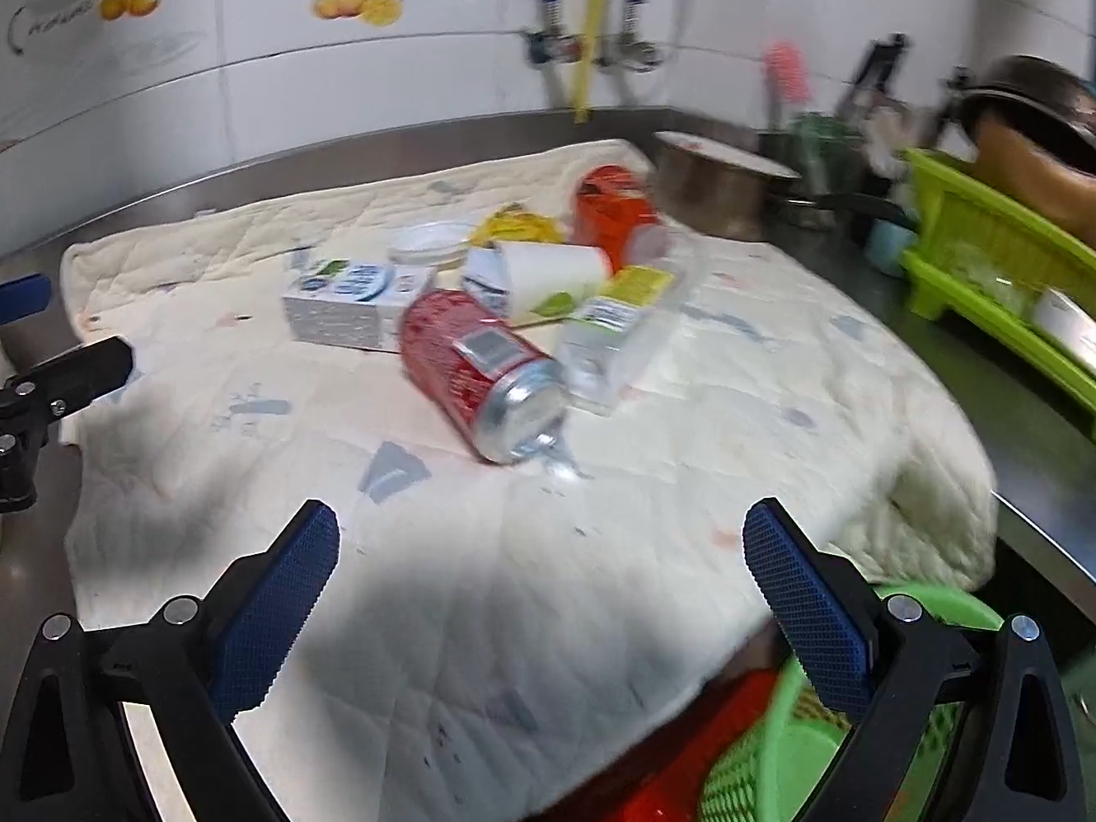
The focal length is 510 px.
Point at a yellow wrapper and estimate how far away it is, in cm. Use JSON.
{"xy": [522, 227], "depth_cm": 43.5}
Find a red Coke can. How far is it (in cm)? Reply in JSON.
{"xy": [481, 371], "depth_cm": 25.5}
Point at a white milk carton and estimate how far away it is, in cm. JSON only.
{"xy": [353, 293], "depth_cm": 35.1}
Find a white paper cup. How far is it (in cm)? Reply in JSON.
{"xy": [547, 280], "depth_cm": 36.5}
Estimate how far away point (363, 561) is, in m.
0.23
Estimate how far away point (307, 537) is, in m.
0.10
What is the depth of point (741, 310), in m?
0.43
